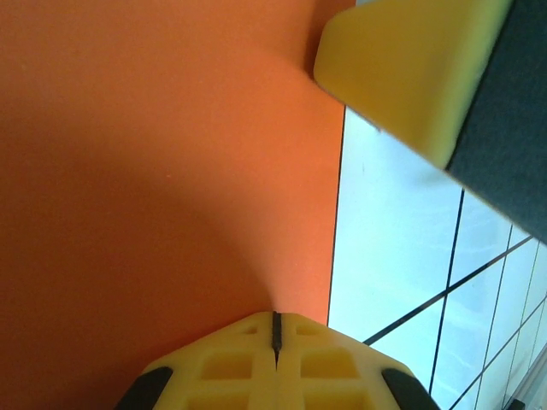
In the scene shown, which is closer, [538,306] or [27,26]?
[27,26]

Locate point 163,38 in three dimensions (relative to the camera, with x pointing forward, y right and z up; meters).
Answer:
(0.062, -0.020, 0.031)

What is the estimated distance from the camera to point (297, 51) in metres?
0.082

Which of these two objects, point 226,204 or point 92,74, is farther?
point 226,204

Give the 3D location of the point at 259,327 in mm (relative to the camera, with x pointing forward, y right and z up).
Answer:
(82, -3, -29)

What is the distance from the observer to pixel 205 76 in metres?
0.068

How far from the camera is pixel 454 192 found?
0.161 metres

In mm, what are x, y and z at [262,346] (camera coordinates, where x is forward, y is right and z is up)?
(72, -2, -30)

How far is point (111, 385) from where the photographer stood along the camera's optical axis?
0.069 m

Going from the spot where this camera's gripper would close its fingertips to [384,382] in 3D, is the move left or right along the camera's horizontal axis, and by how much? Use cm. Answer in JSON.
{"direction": "right", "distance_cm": 1.9}

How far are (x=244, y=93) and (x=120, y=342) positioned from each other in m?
0.058

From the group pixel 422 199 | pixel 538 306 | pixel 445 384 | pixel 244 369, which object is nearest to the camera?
pixel 244 369

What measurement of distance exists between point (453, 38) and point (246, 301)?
7.2 centimetres

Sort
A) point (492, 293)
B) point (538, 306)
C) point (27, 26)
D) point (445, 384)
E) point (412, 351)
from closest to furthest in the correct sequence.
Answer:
point (27, 26), point (412, 351), point (445, 384), point (492, 293), point (538, 306)

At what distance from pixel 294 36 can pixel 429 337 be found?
0.166m

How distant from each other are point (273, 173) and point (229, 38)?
0.032 m

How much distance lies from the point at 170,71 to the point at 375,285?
0.104m

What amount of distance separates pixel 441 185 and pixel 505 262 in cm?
14.4

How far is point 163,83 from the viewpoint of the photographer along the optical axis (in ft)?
0.208

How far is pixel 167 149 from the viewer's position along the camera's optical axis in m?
0.066

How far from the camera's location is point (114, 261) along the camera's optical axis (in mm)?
64

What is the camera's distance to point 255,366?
0.065 m

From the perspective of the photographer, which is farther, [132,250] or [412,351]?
[412,351]

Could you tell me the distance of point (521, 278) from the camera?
0.953 ft

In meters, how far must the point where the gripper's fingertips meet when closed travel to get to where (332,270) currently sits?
0.028

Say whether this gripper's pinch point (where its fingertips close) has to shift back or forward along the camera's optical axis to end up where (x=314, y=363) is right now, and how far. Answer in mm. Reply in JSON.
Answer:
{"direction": "back", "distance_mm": 21}

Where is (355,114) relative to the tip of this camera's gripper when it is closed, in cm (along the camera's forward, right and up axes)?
(0.8, 2.4, 6.2)
